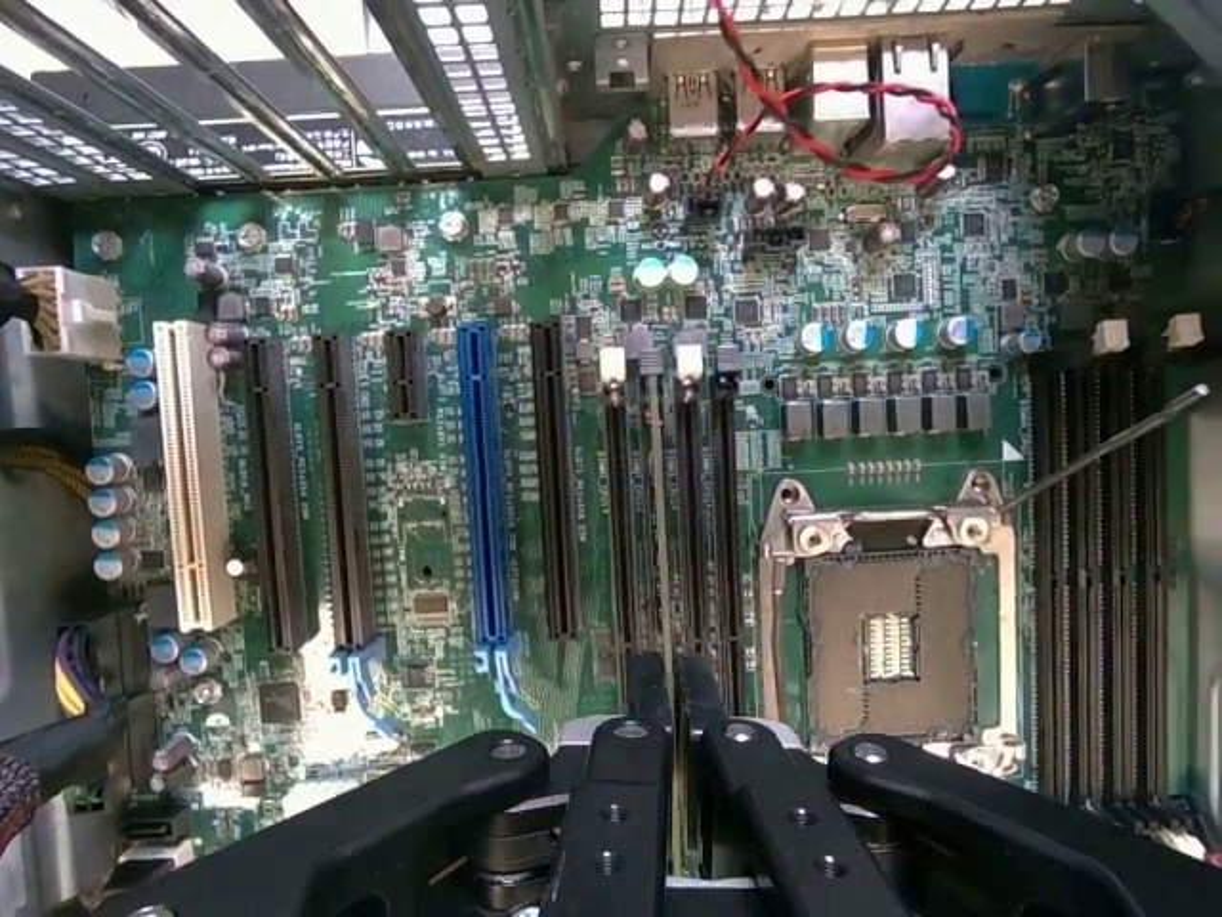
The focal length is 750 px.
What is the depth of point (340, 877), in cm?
7.9
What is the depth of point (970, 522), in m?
0.216
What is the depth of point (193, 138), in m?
0.180
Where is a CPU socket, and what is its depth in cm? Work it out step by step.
Pixel: (896, 640)
Edge pixels: (759, 626), (1017, 619)
Size in pixels = sqrt((1017 - 759)^2 + (626 - 619)^2) = 258 px
Physical size: about 7.8 cm
Depth = focal length * physical size / size in pixels = 750 * 7.8 / 258 = 22.7 cm
